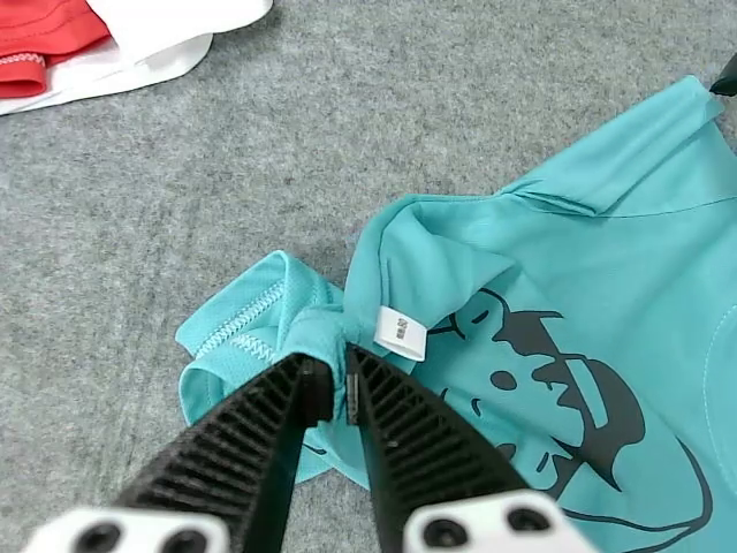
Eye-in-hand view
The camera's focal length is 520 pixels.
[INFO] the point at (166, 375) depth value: 10.1 in
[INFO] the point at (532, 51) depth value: 12.5 in
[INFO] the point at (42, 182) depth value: 11.0 in
